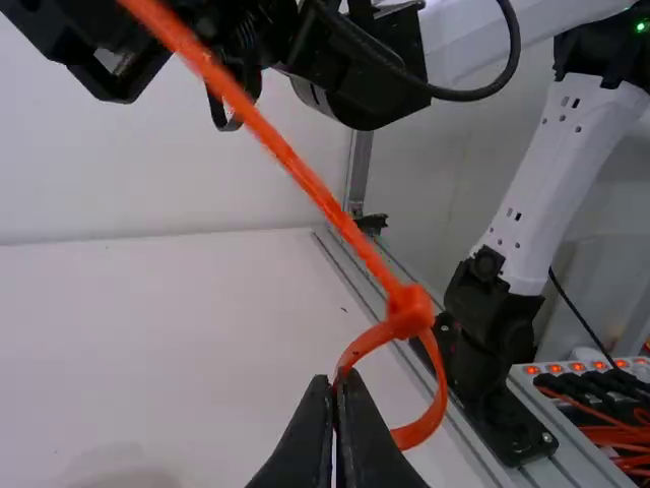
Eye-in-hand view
The range from the camera to the surface at column 614, row 196 is 1.250 metres.
In terms of distance to the camera, between the surface at column 104, row 265 and the surface at column 315, row 432 the larger belongs to the surface at column 104, row 265.
The straight-line distance between the surface at column 285, row 307 and the surface at column 146, row 197 is 0.380 metres.
Depth comparison of the surface at column 632, row 128 and the surface at column 190, row 189: the farther is the surface at column 190, row 189.
